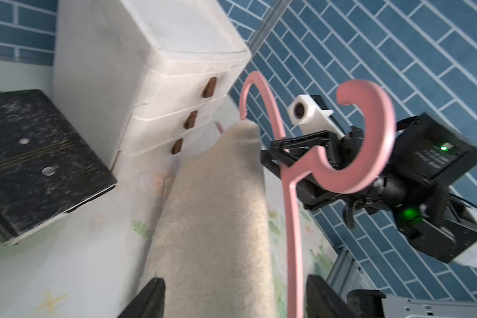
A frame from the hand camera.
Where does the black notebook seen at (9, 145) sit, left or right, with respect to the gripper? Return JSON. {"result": "left"}
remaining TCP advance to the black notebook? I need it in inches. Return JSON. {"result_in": 8.9}
